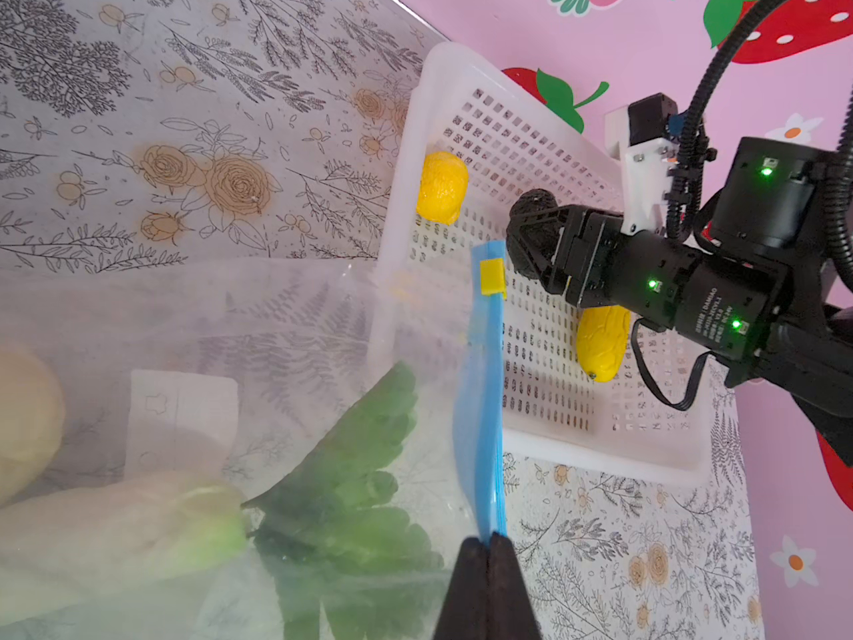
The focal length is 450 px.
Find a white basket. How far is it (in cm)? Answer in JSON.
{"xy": [571, 420], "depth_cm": 46.5}
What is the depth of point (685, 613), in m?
0.512
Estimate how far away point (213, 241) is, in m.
0.296
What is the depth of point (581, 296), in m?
0.337
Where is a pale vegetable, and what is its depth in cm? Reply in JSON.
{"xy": [68, 547], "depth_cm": 18.3}
